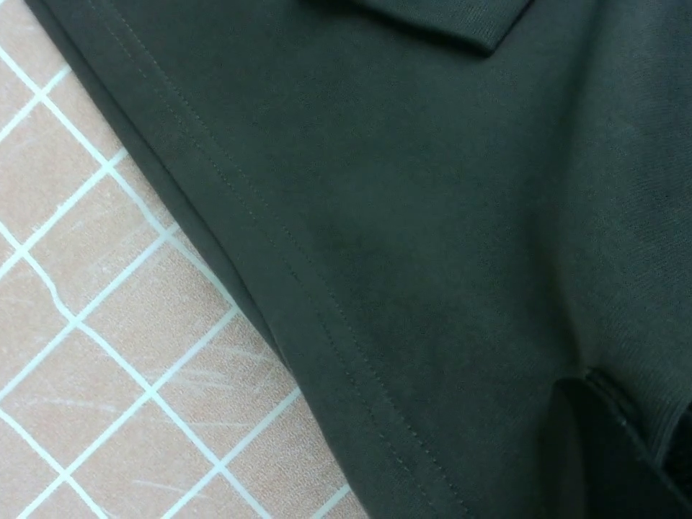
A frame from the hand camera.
Say the depth of the point at (386,313).
A: 45.8 centimetres
B: 22.0 centimetres
B
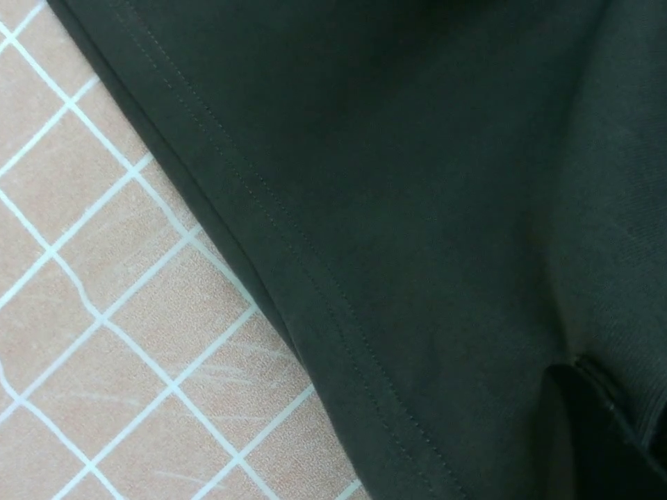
Say the depth of the point at (408,93).
A: 5.9 centimetres
B: 11.6 centimetres
C: 23.0 centimetres
C
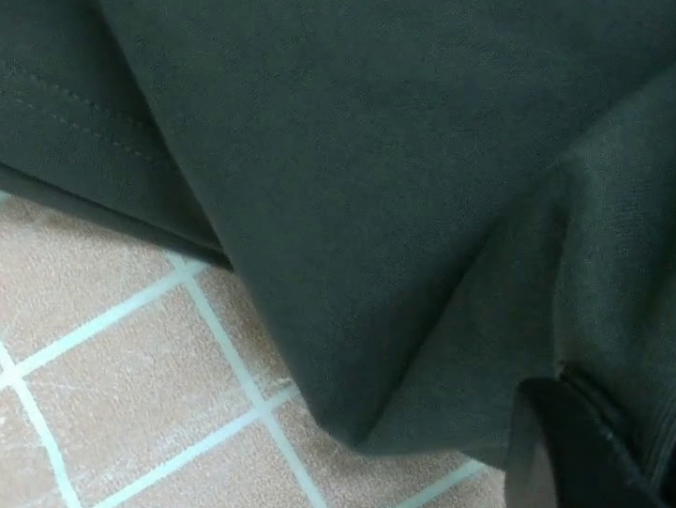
Say the depth of the point at (13,106).
A: 8.6 centimetres
B: 12.8 centimetres
C: 19.0 centimetres
D: 28.3 centimetres
C
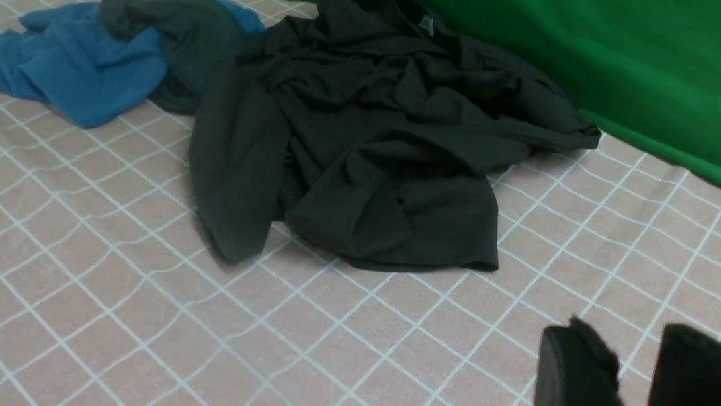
Say the depth of the point at (257,324).
A: 46.3 centimetres
B: 98.3 centimetres
C: 443.6 centimetres
D: 208.9 centimetres
A
